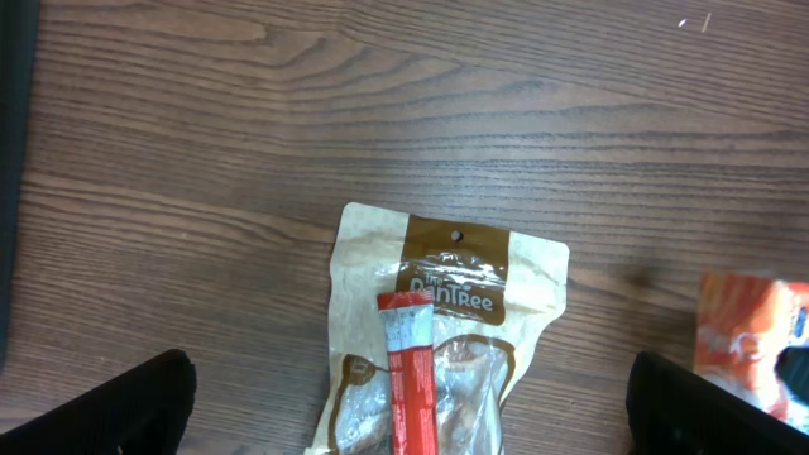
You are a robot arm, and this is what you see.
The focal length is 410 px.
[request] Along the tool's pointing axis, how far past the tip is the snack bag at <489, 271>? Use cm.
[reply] 15.4 centimetres
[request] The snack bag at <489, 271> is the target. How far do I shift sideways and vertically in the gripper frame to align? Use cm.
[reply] right: 5.4 centimetres; down: 6.8 centimetres
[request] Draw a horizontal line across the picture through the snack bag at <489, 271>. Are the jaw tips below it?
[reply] yes
